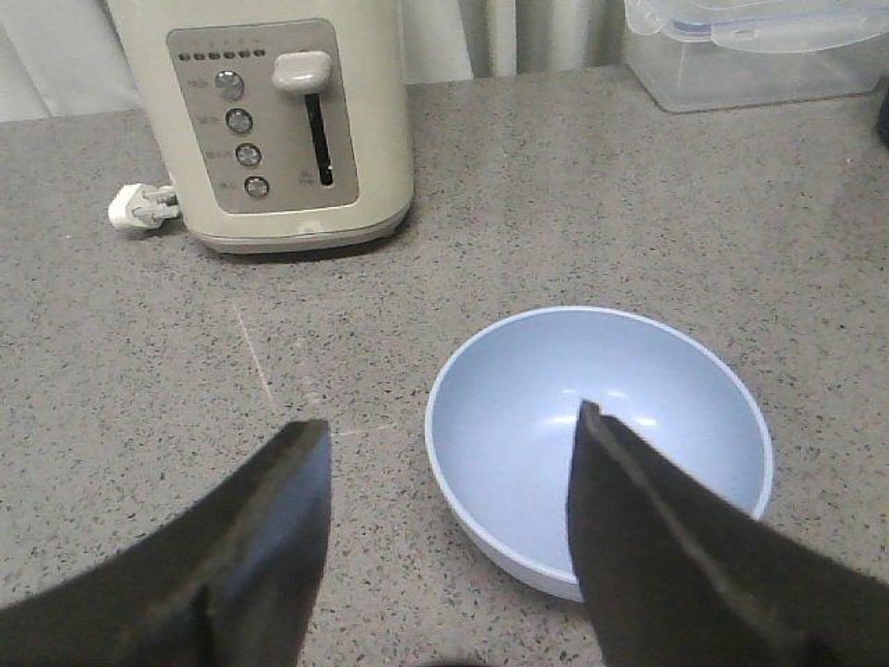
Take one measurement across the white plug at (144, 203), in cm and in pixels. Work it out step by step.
Actual size ≈ 3.0 cm
Edge pixels: (144, 184), (144, 228)
Size in pixels = 228 − 184 = 44 px
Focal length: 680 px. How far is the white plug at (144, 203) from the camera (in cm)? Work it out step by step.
Depth = focal length × actual size / size in pixels = 680 × 3.0 / 44 = 46.4 cm
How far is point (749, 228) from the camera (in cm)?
45.0
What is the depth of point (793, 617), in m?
0.063
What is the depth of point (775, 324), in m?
0.384
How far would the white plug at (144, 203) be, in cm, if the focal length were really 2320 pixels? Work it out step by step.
Depth = focal length × actual size / size in pixels = 2320 × 3.0 / 44 = 158.2 cm
